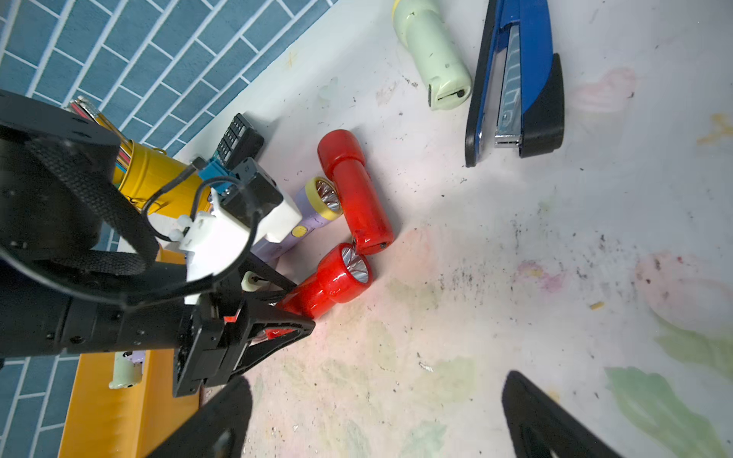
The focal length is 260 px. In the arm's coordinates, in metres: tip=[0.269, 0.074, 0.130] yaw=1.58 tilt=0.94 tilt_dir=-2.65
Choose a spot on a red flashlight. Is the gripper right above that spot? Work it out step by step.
Red flashlight: pixel (342, 158)
Going straight down, the gripper lands at: (458, 359)
Error right in the image ≈ -0.083 m
Error up in the image ≈ 0.169 m
Image right, in the arm's axes = (cos(yaw), sin(yaw)) = (cos(1.58), sin(1.58)) = (-0.009, 1.000)
Image up, in the arm's axes = (-sin(yaw), cos(yaw)) = (-1.000, -0.009)
Move = error right × image right + error up × image up = -0.083 × (-0.009, 1.000) + 0.169 × (-1.000, -0.009) = (-0.168, -0.085) m
New position = tip + move = (0.269, 0.074) + (-0.168, -0.085) = (0.101, -0.011) m
Distance to move = √((-0.168)² + (-0.085)²) = 0.188 m
Lined up (within 0.02 m)? 0.188 ≥ 0.02, so no
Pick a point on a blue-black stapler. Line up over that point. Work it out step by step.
Blue-black stapler: pixel (530, 120)
Going straight down, the gripper lands at: (458, 359)
Error right in the image ≈ 0.072 m
Error up in the image ≈ 0.146 m
Image right, in the arm's axes = (cos(yaw), sin(yaw)) = (cos(1.58), sin(1.58)) = (-0.009, 1.000)
Image up, in the arm's axes = (-sin(yaw), cos(yaw)) = (-1.000, -0.009)
Move = error right × image right + error up × image up = 0.072 × (-0.009, 1.000) + 0.146 × (-1.000, -0.009) = (-0.147, 0.071) m
New position = tip + move = (0.269, 0.074) + (-0.147, 0.071) = (0.122, 0.145) m
Distance to move = √((-0.147)² + 0.071²) = 0.163 m
Lined up to begin with (within 0.02 m)? 0.163 ≥ 0.02, so no
